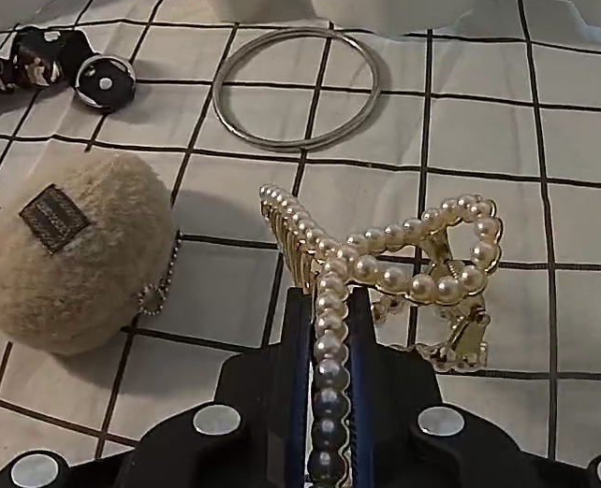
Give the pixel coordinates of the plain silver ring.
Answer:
[300,91]

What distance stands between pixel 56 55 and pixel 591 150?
0.23 meters

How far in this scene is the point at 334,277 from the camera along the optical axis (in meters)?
0.12

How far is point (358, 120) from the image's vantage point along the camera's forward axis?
22.8 cm

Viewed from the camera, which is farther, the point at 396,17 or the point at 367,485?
the point at 396,17

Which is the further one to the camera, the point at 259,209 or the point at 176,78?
the point at 176,78

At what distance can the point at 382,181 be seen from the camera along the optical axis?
0.702 ft

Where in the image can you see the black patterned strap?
[21, 81]

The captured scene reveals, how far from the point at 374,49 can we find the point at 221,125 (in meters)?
0.08

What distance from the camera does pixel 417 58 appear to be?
0.800 feet

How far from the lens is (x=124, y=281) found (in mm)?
173

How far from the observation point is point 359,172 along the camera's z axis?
0.713 ft

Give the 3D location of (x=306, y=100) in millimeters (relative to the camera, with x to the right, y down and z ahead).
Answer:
(2, -60, 238)

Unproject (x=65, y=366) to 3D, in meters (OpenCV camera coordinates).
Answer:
(-0.083, 0.045, 0.190)

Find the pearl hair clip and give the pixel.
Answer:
[415, 259]

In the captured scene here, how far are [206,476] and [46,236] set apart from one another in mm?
119

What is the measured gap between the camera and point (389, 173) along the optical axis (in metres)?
0.21

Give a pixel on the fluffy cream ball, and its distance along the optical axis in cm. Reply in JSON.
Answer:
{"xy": [73, 254], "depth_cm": 16.5}

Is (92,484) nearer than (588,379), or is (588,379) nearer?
(92,484)

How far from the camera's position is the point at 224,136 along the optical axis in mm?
234

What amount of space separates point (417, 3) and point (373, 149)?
0.07 m
